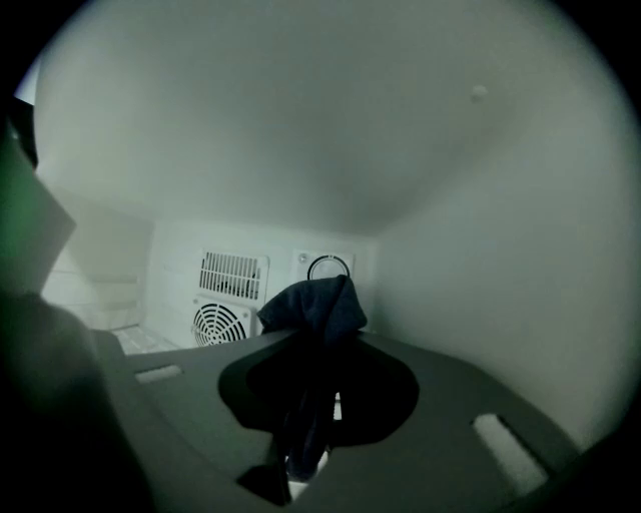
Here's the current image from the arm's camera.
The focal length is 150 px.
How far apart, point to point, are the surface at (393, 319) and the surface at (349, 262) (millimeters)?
It's about 73 mm.
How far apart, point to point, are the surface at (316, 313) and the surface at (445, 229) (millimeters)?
It's about 91 mm.
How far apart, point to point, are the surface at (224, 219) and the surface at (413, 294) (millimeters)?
It's about 200 mm.
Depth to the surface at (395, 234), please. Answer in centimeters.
Its depth is about 11.6 cm.
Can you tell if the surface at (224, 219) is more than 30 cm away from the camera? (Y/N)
N
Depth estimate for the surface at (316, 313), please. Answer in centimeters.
About 10.0 cm from the camera.
